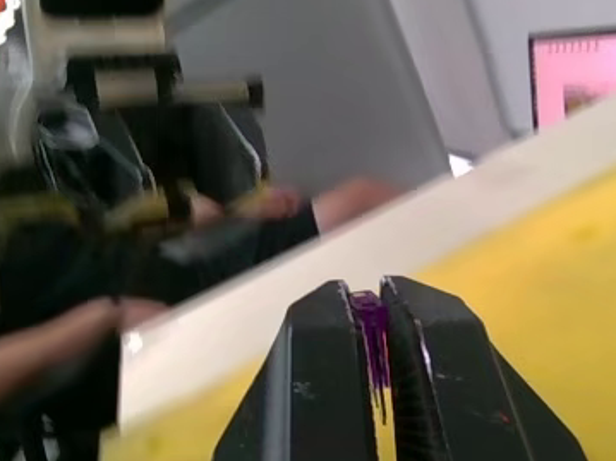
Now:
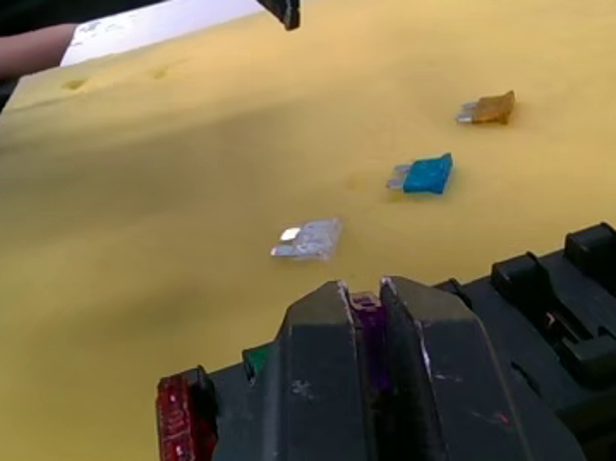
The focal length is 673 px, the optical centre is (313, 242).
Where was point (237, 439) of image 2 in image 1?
on the gripper
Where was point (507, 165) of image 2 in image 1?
out of view
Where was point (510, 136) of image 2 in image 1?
out of view
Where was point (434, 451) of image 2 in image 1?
on the gripper
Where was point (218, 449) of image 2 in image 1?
on the gripper
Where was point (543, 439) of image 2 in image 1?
on the gripper
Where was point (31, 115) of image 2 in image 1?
out of view
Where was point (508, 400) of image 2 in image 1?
on the gripper
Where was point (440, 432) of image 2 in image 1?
on the gripper
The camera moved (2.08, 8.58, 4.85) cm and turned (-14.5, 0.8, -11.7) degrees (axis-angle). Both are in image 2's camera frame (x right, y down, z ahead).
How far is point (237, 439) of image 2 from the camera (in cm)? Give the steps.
In image 1: it moves with the camera, so can't triangulate
Estimated depth ≈ 6.7 cm
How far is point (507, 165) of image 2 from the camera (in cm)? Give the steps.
In image 1: out of view, so can't triangulate
Estimated depth ≈ 21.6 cm
